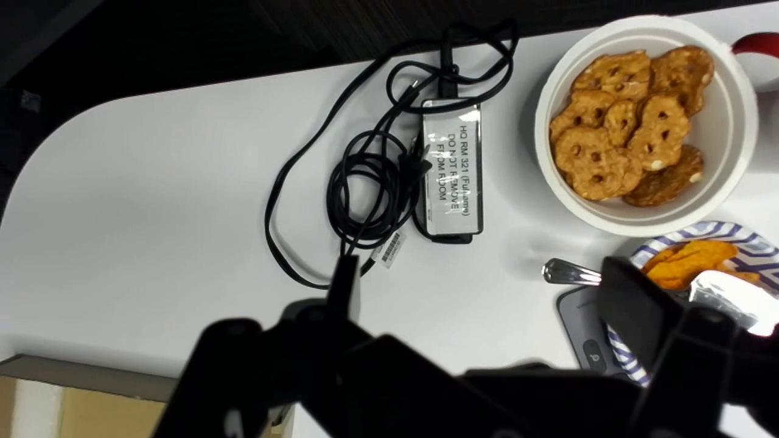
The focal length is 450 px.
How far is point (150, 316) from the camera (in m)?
0.40
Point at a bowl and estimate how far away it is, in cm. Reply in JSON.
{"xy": [728, 128], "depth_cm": 32.7}
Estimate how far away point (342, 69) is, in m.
0.38
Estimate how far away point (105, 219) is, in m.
0.40
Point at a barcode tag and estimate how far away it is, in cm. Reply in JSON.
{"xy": [391, 250], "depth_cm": 38.4}
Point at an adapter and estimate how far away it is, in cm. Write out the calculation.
Pixel: (451, 176)
Endpoints: (448, 112), (450, 234)
Size in the image = sqrt((450 - 448)^2 + (234 - 112)^2) = 122 px
Physical size: about 9.5 cm
Depth = focal length * physical size / size in the image = 450 * 9.5 / 122 = 35.0 cm
